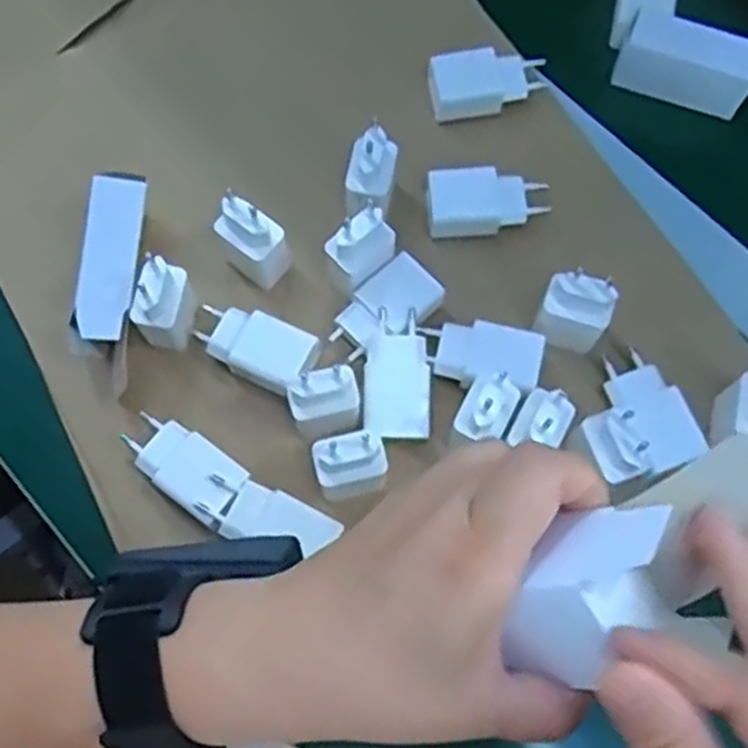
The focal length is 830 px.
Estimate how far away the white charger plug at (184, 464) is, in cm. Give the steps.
Opposite edges: (122, 435), (223, 516)
True span ≈ 7.7 cm
Span in pixels = √((223 - 122)² + (516 - 435)²) = 129 px
Depth = focal length × true span / span in pixels = 830 × 7.7 / 129 = 49.5 cm
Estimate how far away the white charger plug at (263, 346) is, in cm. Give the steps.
Opposite edges: (219, 318), (314, 365)
True span ≈ 6.6 cm
Span in pixels = √((314 - 219)² + (365 - 318)²) = 106 px
Depth = focal length × true span / span in pixels = 830 × 6.6 / 106 = 51.7 cm
